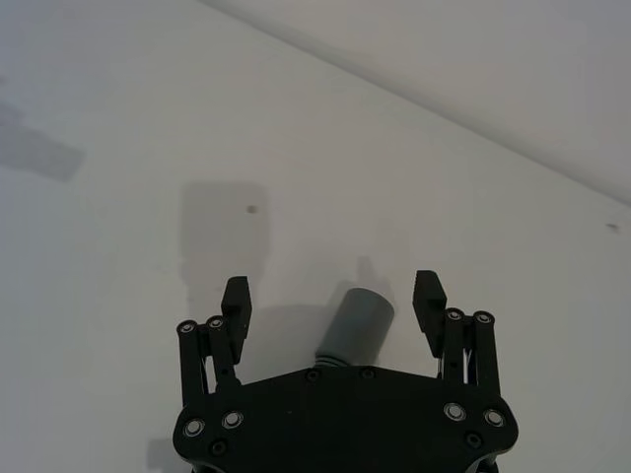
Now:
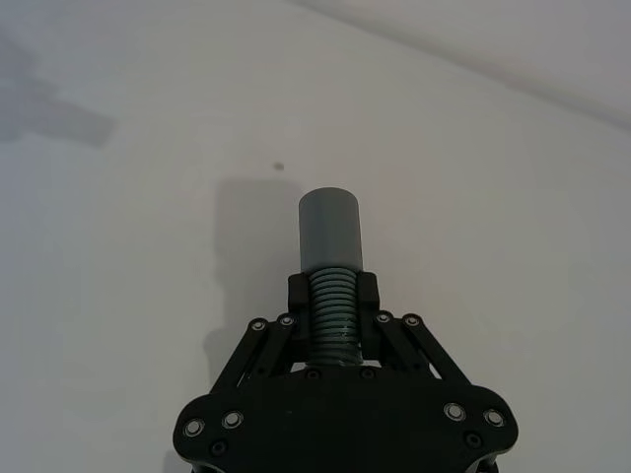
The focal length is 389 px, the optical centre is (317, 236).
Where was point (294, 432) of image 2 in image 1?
on the gripper
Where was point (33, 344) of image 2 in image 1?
out of view
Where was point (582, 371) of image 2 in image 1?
[538, 428]
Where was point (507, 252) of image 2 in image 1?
[471, 306]
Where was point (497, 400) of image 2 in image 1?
on the gripper
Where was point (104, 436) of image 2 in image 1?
out of view
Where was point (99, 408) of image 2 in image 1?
out of view
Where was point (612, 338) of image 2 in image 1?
[567, 393]
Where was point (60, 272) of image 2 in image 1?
[7, 325]
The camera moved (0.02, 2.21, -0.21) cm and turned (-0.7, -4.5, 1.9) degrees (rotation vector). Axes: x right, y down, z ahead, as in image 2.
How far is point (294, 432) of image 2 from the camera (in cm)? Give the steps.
In image 1: it moves with the camera, so can't triangulate
Depth by eye ≈ 9.4 cm
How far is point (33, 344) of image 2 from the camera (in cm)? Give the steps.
In image 1: out of view, so can't triangulate
Depth by eye ≈ 15.1 cm
